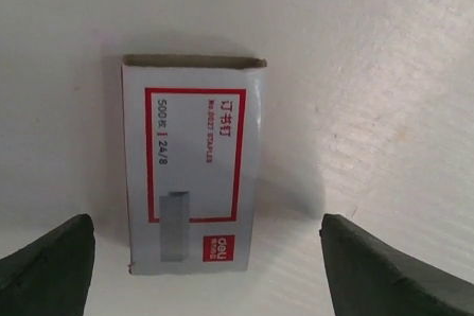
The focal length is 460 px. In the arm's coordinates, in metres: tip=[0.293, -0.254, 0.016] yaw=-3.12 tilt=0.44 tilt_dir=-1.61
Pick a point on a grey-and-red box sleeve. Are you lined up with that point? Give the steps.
Grey-and-red box sleeve: pixel (193, 170)
Where the gripper would land: (207, 225)
Gap right in the image ~ -0.004 m
Gap up in the image ~ 0.024 m
Image right, in the arm's axes = (cos(yaw), sin(yaw)) = (cos(-3.12), sin(-3.12)) = (-1.000, -0.022)
Image up, in the arm's axes = (-sin(yaw), cos(yaw)) = (0.022, -1.000)
Move = gap right * image right + gap up * image up = -0.004 * (-1.000, -0.022) + 0.024 * (0.022, -1.000) = (0.005, -0.024) m
Target = tip + move = (0.293, -0.254) + (0.005, -0.024) = (0.298, -0.278) m
Length of the move = sqrt(0.005**2 + (-0.024)**2) = 0.025 m
Lined up (within 0.02 m)? 0.025 >= 0.02, so no
